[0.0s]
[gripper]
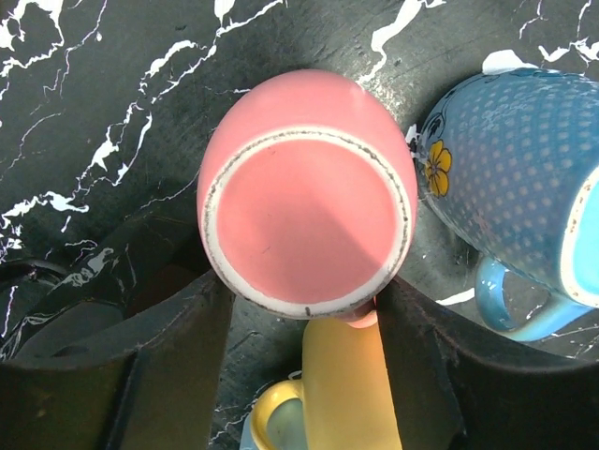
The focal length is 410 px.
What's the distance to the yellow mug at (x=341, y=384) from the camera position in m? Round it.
Roughly 0.18 m.
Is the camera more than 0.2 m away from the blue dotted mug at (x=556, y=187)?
No.
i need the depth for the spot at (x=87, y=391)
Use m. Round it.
Roughly 0.05 m.
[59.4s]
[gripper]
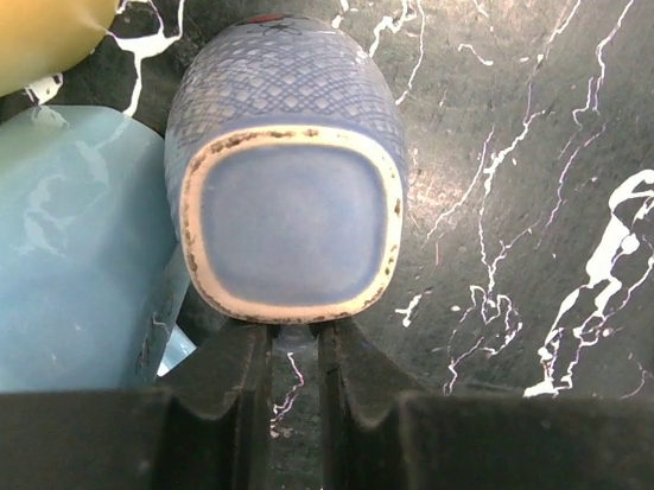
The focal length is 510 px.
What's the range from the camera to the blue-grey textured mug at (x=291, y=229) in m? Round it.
Roughly 0.10 m.
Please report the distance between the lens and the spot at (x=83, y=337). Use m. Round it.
Roughly 0.10 m.
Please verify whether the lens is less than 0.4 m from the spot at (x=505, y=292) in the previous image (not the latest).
Yes.
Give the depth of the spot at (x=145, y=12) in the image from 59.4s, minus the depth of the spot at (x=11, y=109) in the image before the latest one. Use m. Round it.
-0.05 m.
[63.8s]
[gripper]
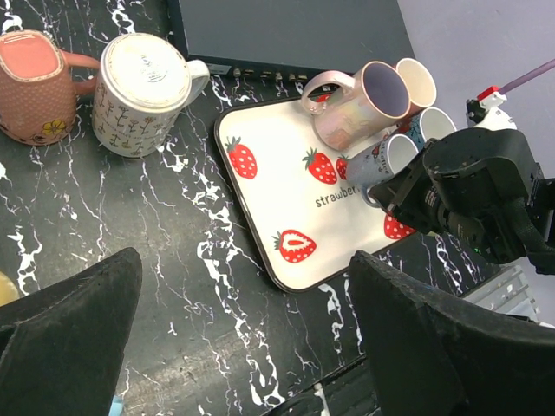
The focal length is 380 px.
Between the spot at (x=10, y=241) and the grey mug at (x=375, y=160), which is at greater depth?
The grey mug at (x=375, y=160).
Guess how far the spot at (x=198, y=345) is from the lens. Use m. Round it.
Roughly 0.42 m.
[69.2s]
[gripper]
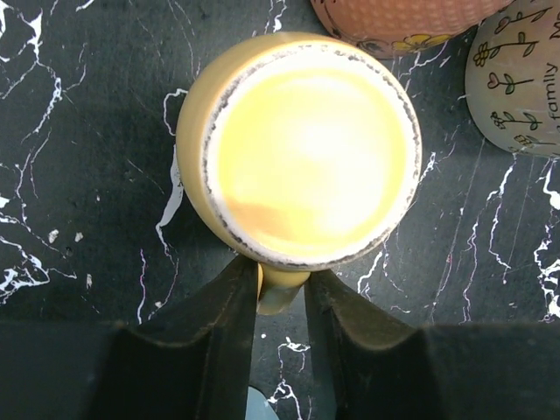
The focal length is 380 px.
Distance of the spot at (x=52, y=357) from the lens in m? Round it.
Roughly 0.03 m.
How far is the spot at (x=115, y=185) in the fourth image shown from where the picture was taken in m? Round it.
Roughly 0.19 m.
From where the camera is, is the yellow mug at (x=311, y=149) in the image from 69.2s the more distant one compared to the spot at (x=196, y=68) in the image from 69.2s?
No.
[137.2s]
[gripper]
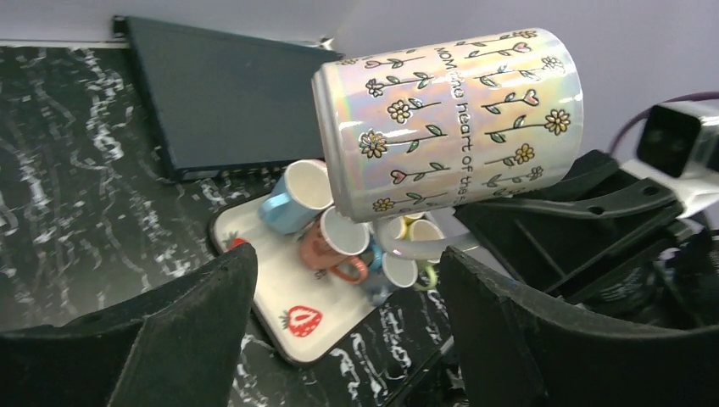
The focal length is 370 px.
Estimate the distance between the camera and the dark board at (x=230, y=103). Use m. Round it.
Roughly 0.61 m.
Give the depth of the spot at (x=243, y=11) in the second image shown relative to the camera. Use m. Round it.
Roughly 0.16 m.
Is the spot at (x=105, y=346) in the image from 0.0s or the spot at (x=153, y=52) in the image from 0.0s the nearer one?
The spot at (x=105, y=346) in the image from 0.0s.
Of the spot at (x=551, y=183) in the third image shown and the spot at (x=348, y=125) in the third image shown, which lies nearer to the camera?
The spot at (x=551, y=183) in the third image shown.
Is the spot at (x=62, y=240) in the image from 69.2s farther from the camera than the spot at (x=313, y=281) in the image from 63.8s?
No.
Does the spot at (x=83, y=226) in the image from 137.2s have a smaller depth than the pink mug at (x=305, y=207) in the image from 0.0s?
No.
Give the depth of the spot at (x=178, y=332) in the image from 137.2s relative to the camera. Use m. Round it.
Roughly 0.08 m.
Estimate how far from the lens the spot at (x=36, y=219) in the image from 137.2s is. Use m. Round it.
Roughly 0.42 m.
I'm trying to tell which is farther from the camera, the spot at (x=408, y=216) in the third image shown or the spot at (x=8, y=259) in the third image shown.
The spot at (x=408, y=216) in the third image shown.
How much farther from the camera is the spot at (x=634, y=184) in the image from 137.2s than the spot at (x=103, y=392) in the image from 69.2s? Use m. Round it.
0.18 m.
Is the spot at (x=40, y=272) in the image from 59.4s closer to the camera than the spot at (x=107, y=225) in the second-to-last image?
Yes.
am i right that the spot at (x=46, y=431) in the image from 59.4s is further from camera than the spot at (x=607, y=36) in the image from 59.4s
No.
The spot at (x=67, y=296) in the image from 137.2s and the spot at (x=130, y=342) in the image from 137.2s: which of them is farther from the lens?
The spot at (x=67, y=296) in the image from 137.2s.
